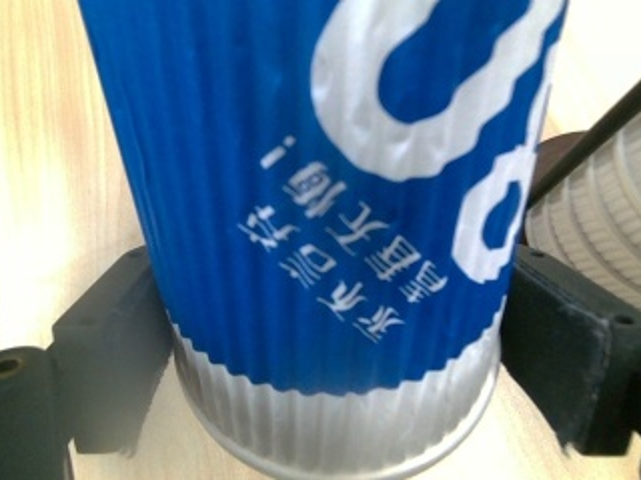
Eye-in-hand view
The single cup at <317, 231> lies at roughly 5.2 cm from the camera.
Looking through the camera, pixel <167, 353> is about 8.4 cm away.
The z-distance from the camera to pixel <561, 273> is 8.5 cm.
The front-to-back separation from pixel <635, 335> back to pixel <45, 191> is 14.5 cm.
